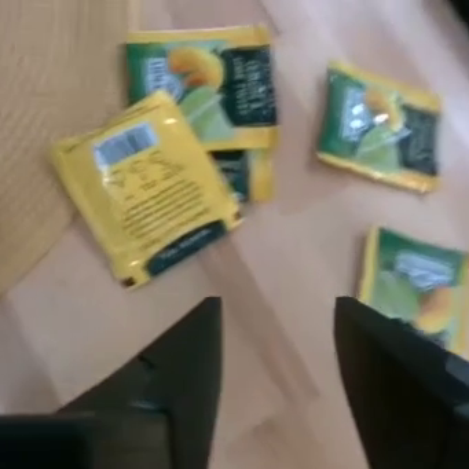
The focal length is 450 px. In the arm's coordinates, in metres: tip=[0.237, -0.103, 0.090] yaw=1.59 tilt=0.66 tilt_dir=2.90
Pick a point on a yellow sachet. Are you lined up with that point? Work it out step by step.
Yellow sachet: pixel (149, 180)
Going straight down, the gripper lands at: (225, 347)
Offset right in the picture ~ -0.040 m
Offset up in the picture ~ 0.075 m
Picture right, in the arm's axes = (cos(yaw), sin(yaw)) = (cos(1.59), sin(1.59)) = (-0.019, 1.000)
Picture up, in the arm's axes = (-sin(yaw), cos(yaw)) = (-1.000, -0.019)
Move = offset right * picture right + offset up * picture up = -0.040 * (-0.019, 1.000) + 0.075 * (-1.000, -0.019) = (-0.074, -0.041) m
Target = tip + move = (0.237, -0.103) + (-0.074, -0.041) = (0.163, -0.144) m
Distance to move = sqrt((-0.074)**2 + (-0.041)**2) = 0.085 m
Lined up (within 0.02 m)? 0.085 >= 0.02, so no
